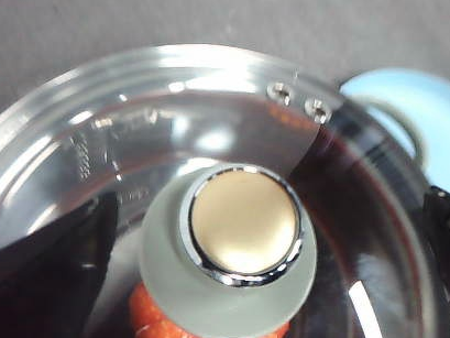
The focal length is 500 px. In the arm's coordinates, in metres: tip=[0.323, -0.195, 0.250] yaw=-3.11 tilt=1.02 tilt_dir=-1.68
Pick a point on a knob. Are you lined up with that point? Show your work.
Knob: pixel (242, 224)
Where the gripper would land, going straight down: (241, 268)
Offset right in the picture ≈ 0.000 m
Offset up in the picture ≈ 0.015 m
Picture right, in the arm's axes = (cos(yaw), sin(yaw)) = (cos(-3.11), sin(-3.11)) = (-1.000, -0.032)
Picture up, in the arm's axes = (-sin(yaw), cos(yaw)) = (0.032, -1.000)
Move = offset right × picture right + offset up × picture up = 0.000 × (-1.000, -0.032) + 0.015 × (0.032, -1.000) = (0.000, -0.015) m
New position = tip + move = (0.323, -0.195) + (0.000, -0.015) = (0.323, -0.210) m
Length of the move = √(0.000² + (-0.015)²) = 0.015 m
Lined up (within 0.02 m)? 0.015 < 0.02, so yes
